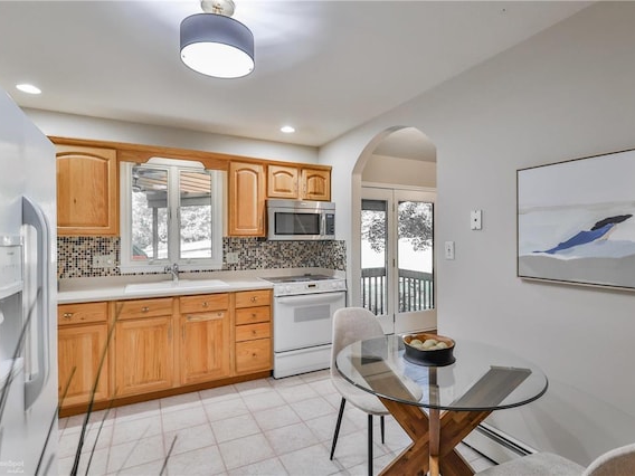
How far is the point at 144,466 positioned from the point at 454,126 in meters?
2.92

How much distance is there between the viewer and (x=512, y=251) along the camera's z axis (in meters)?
2.05

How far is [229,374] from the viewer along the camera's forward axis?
129 inches

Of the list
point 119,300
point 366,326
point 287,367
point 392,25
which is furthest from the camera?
point 287,367

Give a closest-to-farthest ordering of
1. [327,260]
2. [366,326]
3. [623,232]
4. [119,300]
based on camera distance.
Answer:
1. [623,232]
2. [366,326]
3. [119,300]
4. [327,260]

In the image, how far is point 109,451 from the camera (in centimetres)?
228

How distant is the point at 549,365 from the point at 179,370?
2.74 m

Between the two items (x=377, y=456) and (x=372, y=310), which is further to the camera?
(x=372, y=310)

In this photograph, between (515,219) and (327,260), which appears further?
(327,260)

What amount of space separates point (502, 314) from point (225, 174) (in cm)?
284

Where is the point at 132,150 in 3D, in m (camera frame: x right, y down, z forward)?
(-1.66, -0.79, 3.24)

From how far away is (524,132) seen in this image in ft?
6.50

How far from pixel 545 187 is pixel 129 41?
242cm

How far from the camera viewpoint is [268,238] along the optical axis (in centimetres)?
371

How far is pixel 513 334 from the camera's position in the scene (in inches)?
79.6

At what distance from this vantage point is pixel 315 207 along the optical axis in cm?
384

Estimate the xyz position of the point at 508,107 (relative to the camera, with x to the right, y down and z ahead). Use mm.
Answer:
(1135, -775, 2077)

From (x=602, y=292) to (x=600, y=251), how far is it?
19 cm

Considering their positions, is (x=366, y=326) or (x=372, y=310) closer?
(x=366, y=326)

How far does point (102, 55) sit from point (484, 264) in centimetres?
268

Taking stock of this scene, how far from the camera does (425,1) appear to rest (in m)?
1.67

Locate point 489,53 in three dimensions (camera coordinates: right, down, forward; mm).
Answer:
(1036, -1116, 2110)

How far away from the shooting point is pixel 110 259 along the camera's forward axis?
3.36 m
